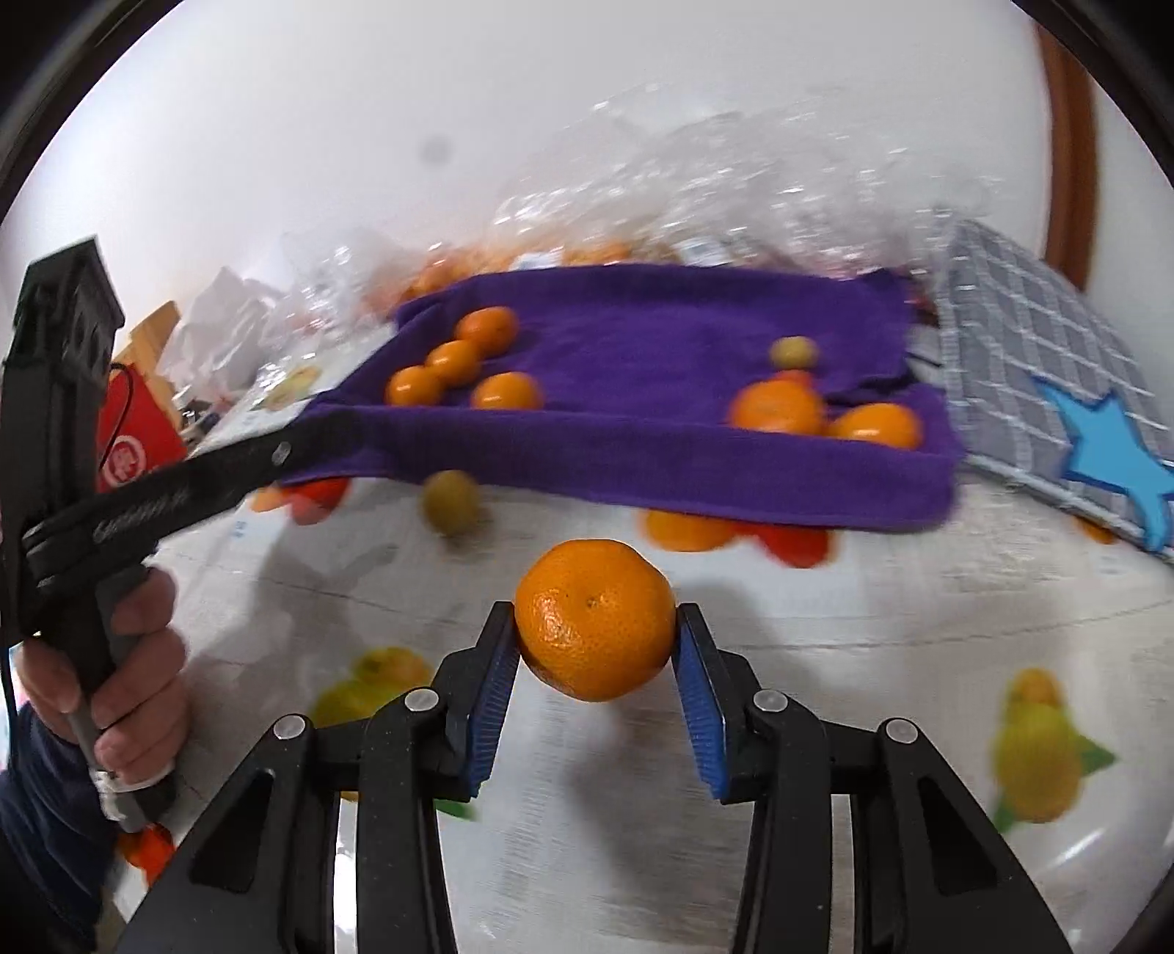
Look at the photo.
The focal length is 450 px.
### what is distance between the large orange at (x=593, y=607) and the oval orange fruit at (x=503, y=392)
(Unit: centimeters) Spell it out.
fourteen centimetres

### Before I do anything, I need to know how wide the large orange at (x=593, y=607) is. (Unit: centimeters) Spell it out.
four centimetres

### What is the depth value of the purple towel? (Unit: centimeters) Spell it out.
twenty-seven centimetres

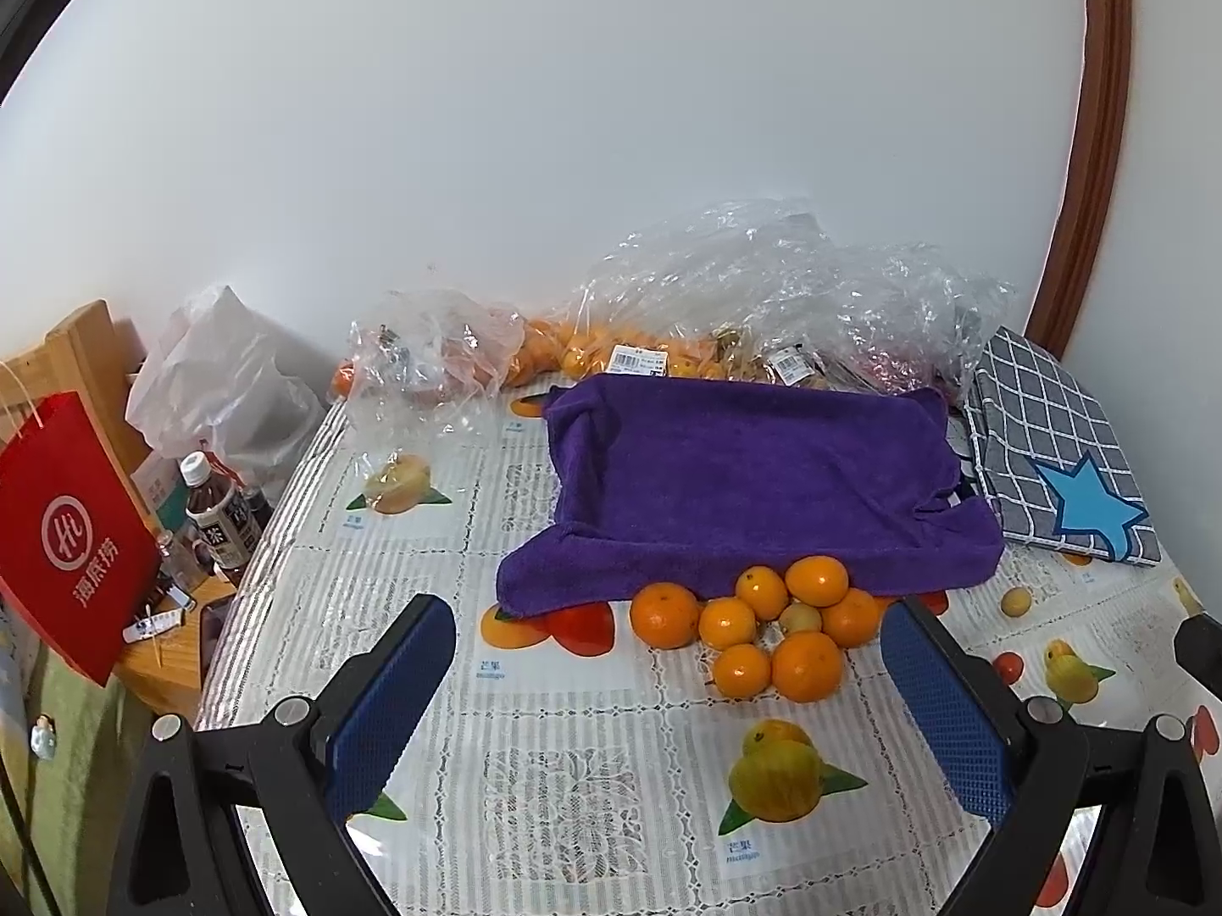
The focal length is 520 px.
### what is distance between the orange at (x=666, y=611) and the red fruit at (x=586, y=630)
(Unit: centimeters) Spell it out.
five centimetres

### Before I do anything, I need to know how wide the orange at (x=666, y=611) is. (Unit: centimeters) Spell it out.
four centimetres

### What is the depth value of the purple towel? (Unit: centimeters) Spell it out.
forty-two centimetres

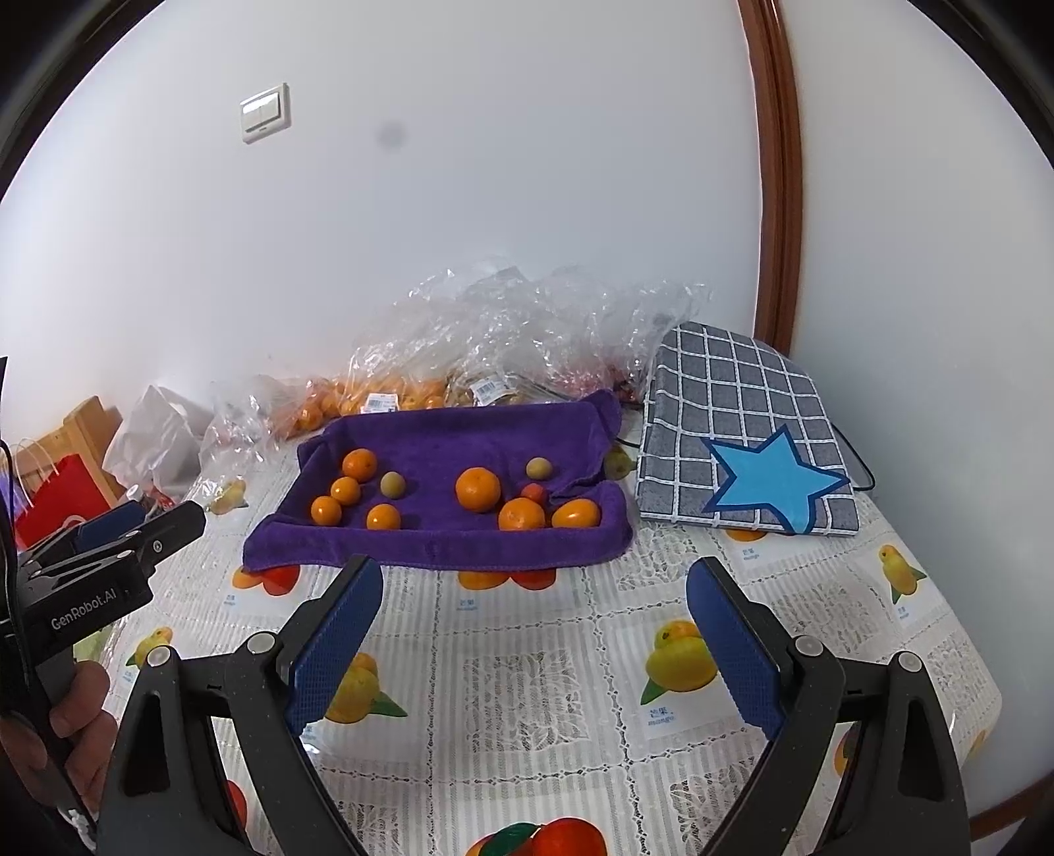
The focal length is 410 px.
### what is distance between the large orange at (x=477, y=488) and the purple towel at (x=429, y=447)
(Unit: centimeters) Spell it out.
fourteen centimetres

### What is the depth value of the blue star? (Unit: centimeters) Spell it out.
thirty-six centimetres

